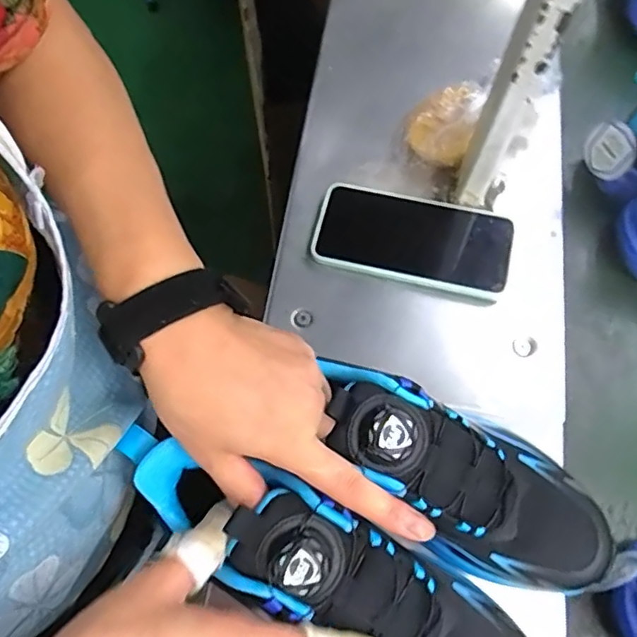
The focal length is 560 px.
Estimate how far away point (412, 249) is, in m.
0.466
